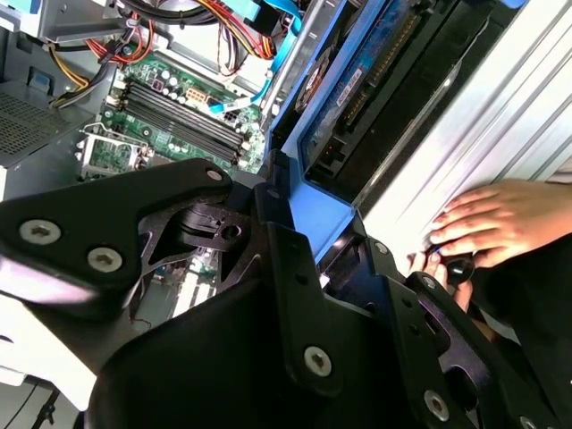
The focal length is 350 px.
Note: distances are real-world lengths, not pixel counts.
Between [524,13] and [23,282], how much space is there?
0.470 metres

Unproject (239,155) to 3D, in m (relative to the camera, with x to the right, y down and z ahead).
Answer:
(-0.051, -0.065, 0.405)

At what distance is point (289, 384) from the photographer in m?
0.060

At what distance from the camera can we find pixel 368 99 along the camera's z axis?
0.125 meters

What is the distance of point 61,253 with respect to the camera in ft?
0.210

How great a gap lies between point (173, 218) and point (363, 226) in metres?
0.073

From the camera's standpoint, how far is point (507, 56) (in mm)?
379

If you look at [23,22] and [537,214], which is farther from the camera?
[537,214]

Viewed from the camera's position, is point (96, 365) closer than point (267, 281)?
Yes

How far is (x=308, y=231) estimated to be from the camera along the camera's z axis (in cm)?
13.8

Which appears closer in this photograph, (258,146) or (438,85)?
(438,85)

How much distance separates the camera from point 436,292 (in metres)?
0.119

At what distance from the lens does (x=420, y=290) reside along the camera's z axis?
119 millimetres

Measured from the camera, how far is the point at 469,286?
48.1cm

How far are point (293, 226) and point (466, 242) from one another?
1.306 feet

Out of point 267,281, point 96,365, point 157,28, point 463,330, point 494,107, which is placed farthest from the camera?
point 494,107

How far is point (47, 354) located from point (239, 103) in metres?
0.298

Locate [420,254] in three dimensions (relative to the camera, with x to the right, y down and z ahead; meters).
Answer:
(0.186, 0.057, 0.484)

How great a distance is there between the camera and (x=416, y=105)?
0.124 m

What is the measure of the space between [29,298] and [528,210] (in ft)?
1.602

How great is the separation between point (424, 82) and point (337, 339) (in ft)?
0.305

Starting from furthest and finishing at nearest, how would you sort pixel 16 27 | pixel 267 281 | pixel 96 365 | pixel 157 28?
pixel 157 28 > pixel 16 27 > pixel 267 281 > pixel 96 365

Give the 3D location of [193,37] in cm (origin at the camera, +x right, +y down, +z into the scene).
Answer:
(-9.4, -18.1, 36.1)
